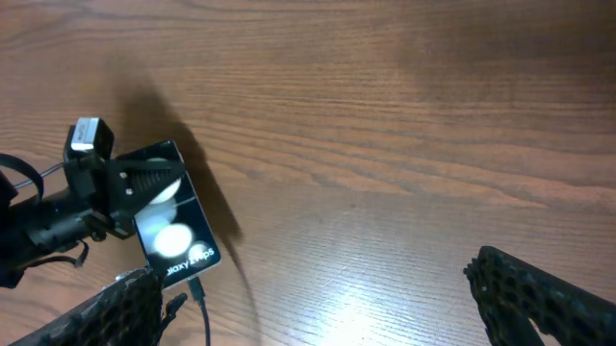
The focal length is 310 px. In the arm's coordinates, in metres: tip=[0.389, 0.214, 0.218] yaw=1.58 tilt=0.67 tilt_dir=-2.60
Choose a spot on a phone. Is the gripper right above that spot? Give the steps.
Phone: at (174, 231)
Going straight down, the gripper lands at: (391, 237)
Offset right in the picture ≈ -0.229 m
Offset up in the picture ≈ 0.001 m
Picture right, in the arm's axes = (cos(yaw), sin(yaw)) = (cos(1.58), sin(1.58)) = (-0.009, 1.000)
Picture up, in the arm's axes = (-sin(yaw), cos(yaw)) = (-1.000, -0.009)
Move = offset right * picture right + offset up * picture up = -0.229 * (-0.009, 1.000) + 0.001 * (-1.000, -0.009) = (0.001, -0.229) m
Goal = tip + move = (0.389, 0.214) + (0.001, -0.229) = (0.390, -0.015) m
Distance to move = sqrt(0.001^2 + (-0.229)^2) = 0.229 m
Lined up (within 0.02 m)? 0.229 >= 0.02, so no
